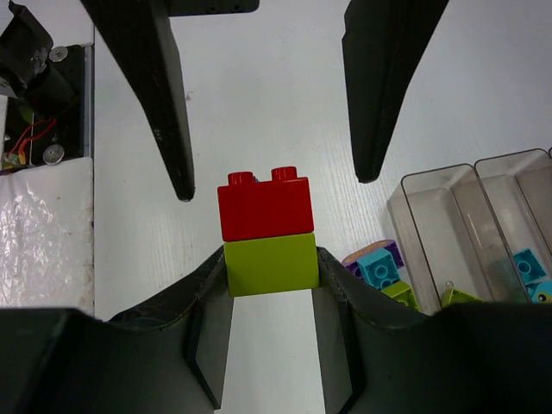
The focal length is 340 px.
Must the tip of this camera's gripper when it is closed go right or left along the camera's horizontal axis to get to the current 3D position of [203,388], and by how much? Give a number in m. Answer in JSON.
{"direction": "left", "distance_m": 0.018}

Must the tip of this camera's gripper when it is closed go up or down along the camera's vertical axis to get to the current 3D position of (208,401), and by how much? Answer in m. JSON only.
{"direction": "down", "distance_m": 0.032}

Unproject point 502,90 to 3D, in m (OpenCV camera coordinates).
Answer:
(0.302, -0.152, 0.441)

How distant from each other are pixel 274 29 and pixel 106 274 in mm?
412

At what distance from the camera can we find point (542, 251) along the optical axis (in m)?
0.370

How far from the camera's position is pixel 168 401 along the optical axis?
6.6 cm

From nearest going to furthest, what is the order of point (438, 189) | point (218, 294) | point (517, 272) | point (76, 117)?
point (218, 294), point (517, 272), point (438, 189), point (76, 117)

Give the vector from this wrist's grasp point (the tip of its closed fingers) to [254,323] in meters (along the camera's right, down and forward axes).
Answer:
(-0.020, 0.108, 0.220)

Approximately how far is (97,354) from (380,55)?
0.113 metres

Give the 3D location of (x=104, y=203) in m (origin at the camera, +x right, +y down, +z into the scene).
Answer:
(-0.215, -0.002, 0.432)

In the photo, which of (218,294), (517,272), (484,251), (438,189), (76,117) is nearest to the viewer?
(218,294)

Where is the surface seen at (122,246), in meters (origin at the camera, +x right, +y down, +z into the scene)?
(-0.182, 0.049, 0.411)

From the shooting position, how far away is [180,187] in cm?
12.4

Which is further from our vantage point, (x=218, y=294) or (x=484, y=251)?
(x=484, y=251)

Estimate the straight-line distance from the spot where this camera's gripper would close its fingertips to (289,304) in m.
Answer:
0.241

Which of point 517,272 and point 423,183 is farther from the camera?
point 423,183

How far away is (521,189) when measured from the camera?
0.393 metres

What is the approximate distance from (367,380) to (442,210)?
1.246ft

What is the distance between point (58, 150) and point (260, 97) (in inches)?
11.32

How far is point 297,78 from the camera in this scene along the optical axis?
472 millimetres

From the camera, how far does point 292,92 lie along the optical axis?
465mm

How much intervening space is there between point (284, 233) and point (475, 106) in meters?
0.434

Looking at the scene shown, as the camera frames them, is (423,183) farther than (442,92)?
No

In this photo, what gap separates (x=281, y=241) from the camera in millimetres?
116

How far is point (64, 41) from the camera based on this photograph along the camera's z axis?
0.530 metres

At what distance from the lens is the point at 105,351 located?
0.045 meters

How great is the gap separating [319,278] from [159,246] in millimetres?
329
